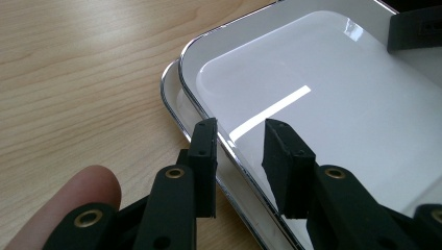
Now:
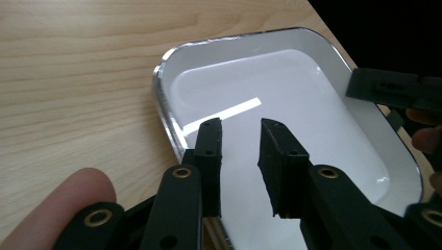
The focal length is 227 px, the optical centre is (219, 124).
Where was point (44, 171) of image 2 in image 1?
[63, 169]
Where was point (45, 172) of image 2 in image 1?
[63, 170]
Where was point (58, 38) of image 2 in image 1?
[72, 59]
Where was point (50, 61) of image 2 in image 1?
[66, 79]
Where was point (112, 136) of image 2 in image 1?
[119, 133]
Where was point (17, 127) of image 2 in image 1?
[42, 136]
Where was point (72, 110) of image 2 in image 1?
[84, 116]
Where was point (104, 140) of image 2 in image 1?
[112, 136]
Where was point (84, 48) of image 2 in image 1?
[93, 62]
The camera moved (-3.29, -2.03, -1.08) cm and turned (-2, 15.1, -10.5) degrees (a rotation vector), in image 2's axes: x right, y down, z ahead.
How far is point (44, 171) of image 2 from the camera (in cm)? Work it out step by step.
Same point in image 1: (63, 169)
Lens distortion: small
With the camera's turn undone = (63, 169) rotated by (2, -15.1, 10.5) degrees = (-53, 129)
Parallax in x = -53 − 44 = -97 px
Pixels from centre = -53 − 219 = -272 px
Depth = (focal length × move right − pixels from centre × move ahead) ÷ parallax = (227 × (-3.29) − (-272) × (-1.08)) ÷ (-97) = (-746.83 − 293.76) ÷ (-97) = -1040.59 ÷ (-97) = 10.7 cm
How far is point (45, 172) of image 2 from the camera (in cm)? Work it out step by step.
Same point in image 1: (63, 170)
Lens distortion: small
With the camera's turn undone = (63, 170) rotated by (2, -15.1, 10.5) degrees = (-54, 130)
Parallax in x = -54 − 45 = -99 px
Pixels from centre = -54 − 219 = -273 px
Depth = (focal length × move right − pixels from centre × move ahead) ÷ parallax = (227 × (-3.29) − (-273) × (-1.08)) ÷ (-99) = (-746.83 − 294.84) ÷ (-99) = -1041.67 ÷ (-99) = 10.5 cm
